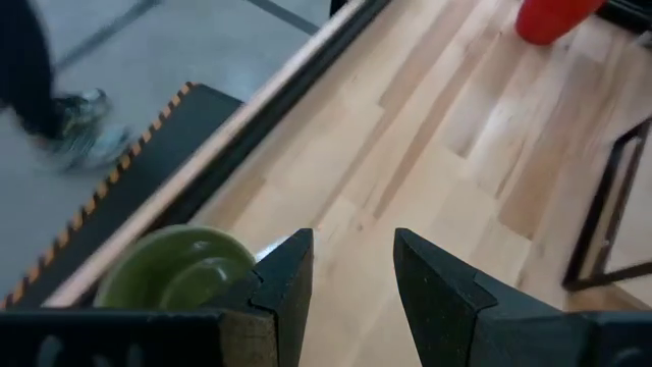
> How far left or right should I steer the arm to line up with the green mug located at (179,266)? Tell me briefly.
From here, 5.0 in to the left.
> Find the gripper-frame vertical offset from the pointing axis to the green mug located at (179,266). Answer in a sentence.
The gripper should go 3.6 in down.
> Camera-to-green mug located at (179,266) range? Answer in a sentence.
It's 10.2 in away.
